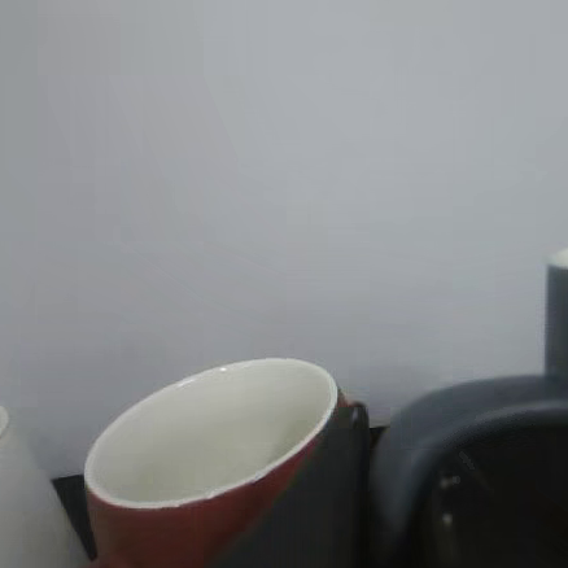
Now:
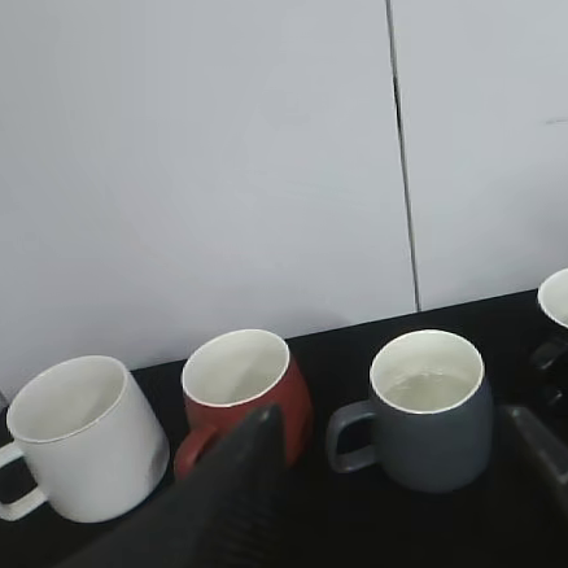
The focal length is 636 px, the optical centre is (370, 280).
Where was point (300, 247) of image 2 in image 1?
[393, 247]
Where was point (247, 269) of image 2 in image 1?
[300, 286]
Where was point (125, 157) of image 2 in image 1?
[101, 66]
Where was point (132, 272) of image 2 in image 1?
[112, 285]
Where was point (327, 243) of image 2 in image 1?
[442, 241]
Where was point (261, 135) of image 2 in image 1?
[327, 23]
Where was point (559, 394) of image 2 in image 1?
out of view
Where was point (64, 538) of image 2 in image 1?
out of view
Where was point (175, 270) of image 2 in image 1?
[181, 283]
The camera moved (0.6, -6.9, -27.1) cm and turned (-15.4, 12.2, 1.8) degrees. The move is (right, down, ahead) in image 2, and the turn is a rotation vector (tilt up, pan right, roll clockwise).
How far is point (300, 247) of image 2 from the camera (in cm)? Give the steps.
Same point in image 1: (393, 247)
Lens distortion: small
Corrected for the turn = (393, 247) rotated by (15.4, -12.2, -1.8) degrees = (249, 68)
Parallax in y = 68 - 247 = -179 px
Pixels from centre = 68 - 280 = -212 px
Depth = (focal length × move down - pixels from centre × move ahead) / parallax = (636 × (-6.9) - (-212) × (-27.1)) / (-179) = (-4388.4 - 5745.2) / (-179) = -10133.6 / (-179) = 56.6 cm
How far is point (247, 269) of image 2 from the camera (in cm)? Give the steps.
Same point in image 1: (300, 286)
Lens distortion: small
Corrected for the turn = (300, 286) rotated by (15.4, -12.2, -1.8) degrees = (149, 111)
Parallax in y = 111 - 269 = -158 px
Pixels from centre = 111 - 280 = -169 px
Depth = (focal length × move down - pixels from centre × move ahead) / parallax = (636 × (-6.9) - (-169) × (-27.1)) / (-158) = (-4388.4 - 4579.9) / (-158) = -8968.3 / (-158) = 56.8 cm
